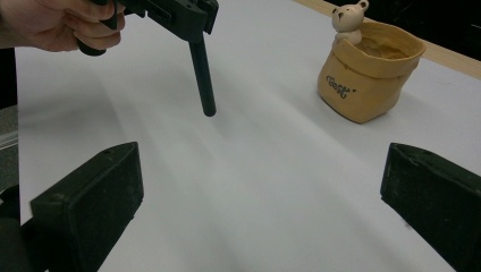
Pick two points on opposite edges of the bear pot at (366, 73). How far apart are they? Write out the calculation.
Physical span ≈ 9.8 cm
Opposite edges: (334, 109), (383, 23)
Apparent span = √((383 − 334)² + (109 − 23)²) = 99 px
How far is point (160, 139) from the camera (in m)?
0.252
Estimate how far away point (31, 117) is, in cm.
28.1
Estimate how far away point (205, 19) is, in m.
0.163
